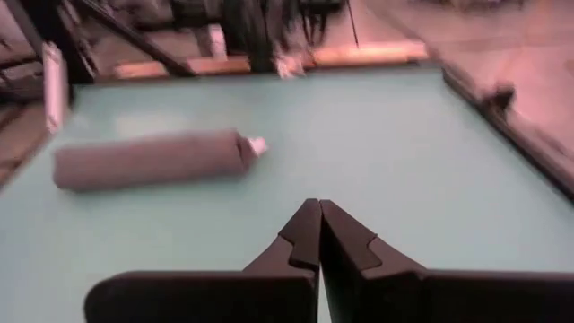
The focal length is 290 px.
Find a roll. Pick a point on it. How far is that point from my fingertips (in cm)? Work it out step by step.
Where the fingertips would meet: pixel (315, 212), depth ≈ 10.9 cm
Roll: pixel (147, 159), depth ≈ 42.7 cm
Ahead = object depth − fingertip depth = 42.7 − 10.9 = 31.8 cm
Right of the fingertips ≈ -21.7 cm
Down from the fingertips ≈ -2.4 cm
Total distance = √(ahead² + right² + down²) = √(31.8² + (-21.7)² + (-2.4)²) = 38.6 cm
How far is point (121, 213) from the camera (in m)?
0.397
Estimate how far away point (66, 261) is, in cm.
33.9
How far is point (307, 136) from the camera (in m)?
0.533
